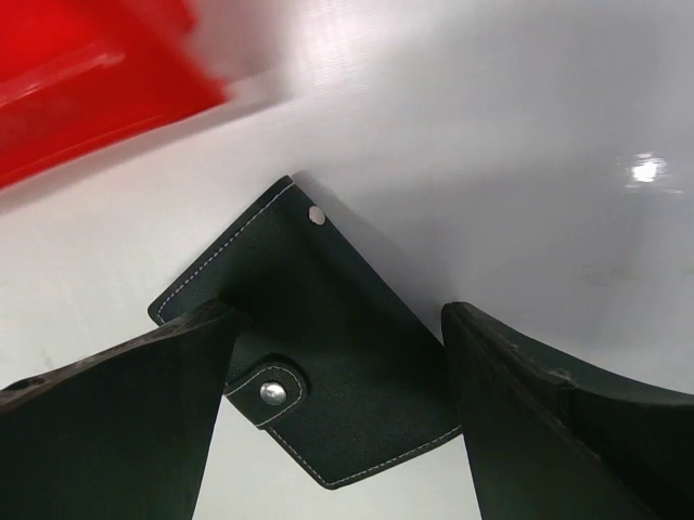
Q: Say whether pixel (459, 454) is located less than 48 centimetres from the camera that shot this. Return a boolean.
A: true
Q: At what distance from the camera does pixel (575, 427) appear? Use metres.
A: about 0.065 metres
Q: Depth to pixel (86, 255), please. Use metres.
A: about 0.171 metres
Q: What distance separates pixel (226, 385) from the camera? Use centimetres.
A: about 16.7 centimetres
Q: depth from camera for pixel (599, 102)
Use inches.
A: about 5.0 inches
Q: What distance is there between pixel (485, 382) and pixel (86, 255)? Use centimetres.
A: about 16.0 centimetres
